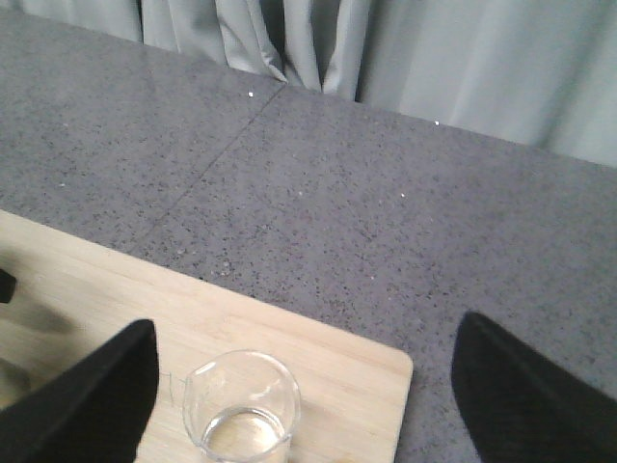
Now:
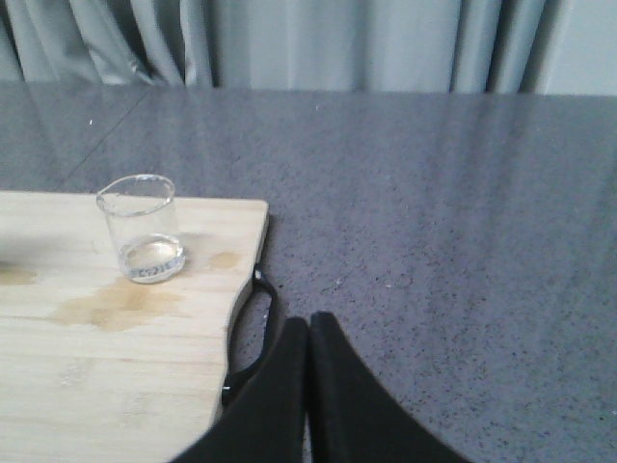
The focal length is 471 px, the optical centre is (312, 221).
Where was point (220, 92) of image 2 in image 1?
[363, 111]
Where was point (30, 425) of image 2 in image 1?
out of view
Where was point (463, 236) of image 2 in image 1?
out of view
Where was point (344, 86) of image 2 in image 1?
[525, 139]
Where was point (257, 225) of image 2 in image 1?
[396, 409]
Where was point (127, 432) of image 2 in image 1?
out of view
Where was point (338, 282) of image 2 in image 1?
out of view
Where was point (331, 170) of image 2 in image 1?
[498, 295]
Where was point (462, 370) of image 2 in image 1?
out of view
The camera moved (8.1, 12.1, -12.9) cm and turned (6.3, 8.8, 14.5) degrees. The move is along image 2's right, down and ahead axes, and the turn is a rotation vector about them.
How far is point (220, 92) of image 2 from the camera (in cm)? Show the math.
Match in image 1: (363, 111)
Lens distortion: small
Without the rotation = (363, 111) rotated by (-6.3, -8.8, -14.5) degrees = (269, 164)
Disparity in y = 164 - 92 = 72 px
Pixels from centre = 164 - 221 = -57 px
Depth = (focal length * move down - pixels from centre * move ahead) / disparity = (471 * 12.1 - (-57) * (-12.9)) / 72 = (5699.1 - 735.3) / 72 = 4963.8 / 72 = 68.9 cm
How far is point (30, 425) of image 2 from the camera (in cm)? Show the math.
Match in image 1: out of view, so can't triangulate
Depth ~ 24.1 cm
